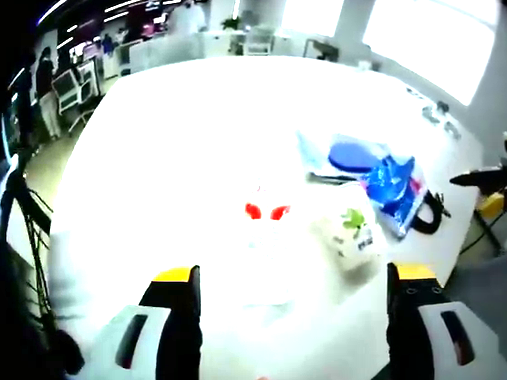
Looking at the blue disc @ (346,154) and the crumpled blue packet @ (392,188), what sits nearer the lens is the crumpled blue packet.
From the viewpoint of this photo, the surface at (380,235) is 6 inches away.
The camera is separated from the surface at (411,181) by 10 inches.
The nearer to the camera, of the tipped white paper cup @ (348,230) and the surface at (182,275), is the surface at (182,275).
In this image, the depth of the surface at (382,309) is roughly 6 inches.
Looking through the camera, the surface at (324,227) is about 8 inches away.
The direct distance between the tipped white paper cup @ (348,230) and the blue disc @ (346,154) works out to 7 inches.
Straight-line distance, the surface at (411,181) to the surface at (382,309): 9 inches.
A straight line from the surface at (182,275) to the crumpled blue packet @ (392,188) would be 11 inches long.
